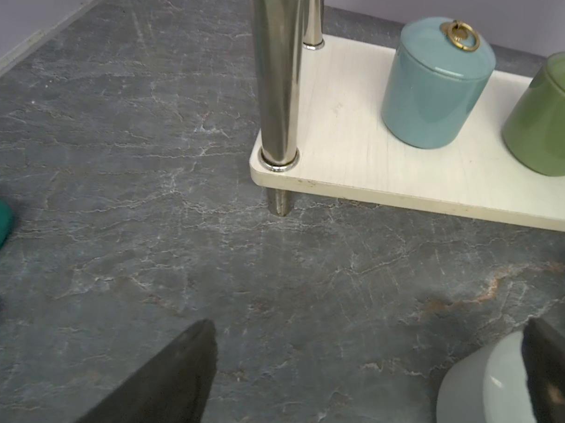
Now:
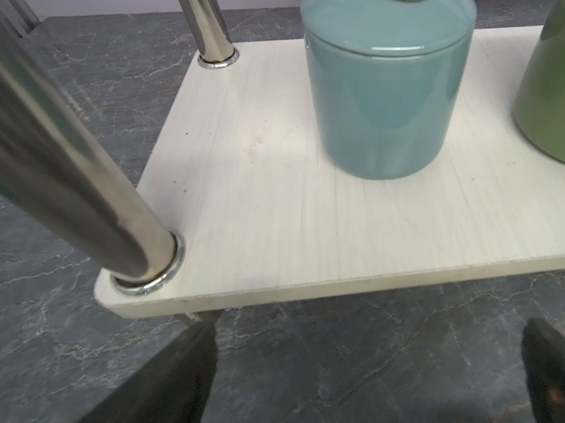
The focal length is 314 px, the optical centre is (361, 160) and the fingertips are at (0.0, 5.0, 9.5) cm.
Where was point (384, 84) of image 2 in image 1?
[434, 91]
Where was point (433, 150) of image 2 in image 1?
[450, 139]
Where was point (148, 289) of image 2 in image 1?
[280, 169]
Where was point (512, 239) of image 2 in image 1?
[486, 198]
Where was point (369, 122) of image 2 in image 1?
[421, 109]
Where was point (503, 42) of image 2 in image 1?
[506, 84]
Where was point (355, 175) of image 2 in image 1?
[400, 141]
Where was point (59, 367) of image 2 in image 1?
[187, 213]
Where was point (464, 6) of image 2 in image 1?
[490, 60]
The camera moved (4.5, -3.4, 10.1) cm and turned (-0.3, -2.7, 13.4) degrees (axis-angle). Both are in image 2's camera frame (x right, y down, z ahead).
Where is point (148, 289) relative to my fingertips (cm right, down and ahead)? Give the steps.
Same point in image 1: (280, 169)
Lens distortion: small
Corrected for the turn = (280, 169) rotated by (0.3, 2.7, -13.4) degrees = (300, 184)
Disparity in x = 300 - 148 = 152 px
Pixels from centre = 300 - 361 = -61 px
Depth = (focal length * move right - pixels from centre * move ahead) / disparity = (314 * 4.5 - (-61) * 10.1) / 152 = (1413 - (-616.1)) / 152 = 2029.1 / 152 = 13.3 cm
Right of the camera ≈ -9.1 cm
Down from the camera ≈ 5.2 cm
From the fingertips = (right, down, depth) - fingertips = (-9.1, 5.2, 13.3) - (0.0, 5.0, 9.5) = (-9.1, 0.2, 3.8) cm
If I closed now, would that point be between the fingertips? no
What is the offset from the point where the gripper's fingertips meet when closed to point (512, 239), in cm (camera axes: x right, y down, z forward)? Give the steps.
Same point in image 1: (486, 198)
Lens distortion: small
Corrected for the turn = (486, 198) rotated by (0.3, 2.7, -13.4) degrees = (509, 165)
Disparity in y = 165 - 239 = -74 px
Pixels from centre = 165 - 160 = 5 px
Depth = (focal length * move down - pixels from centre * move ahead) / disparity = (314 * (-3.4) - 5 * 10.1) / (-74) = (-1067.6 - 50.5) / (-74) = -1118.1 / (-74) = 15.1 cm
Right of the camera ≈ 7.3 cm
Down from the camera ≈ 3.6 cm
From the fingertips = (right, down, depth) - fingertips = (7.3, 3.6, 15.1) - (0.0, 5.0, 9.5) = (7.3, -1.4, 5.6) cm
If I closed now, would that point be between the fingertips? no
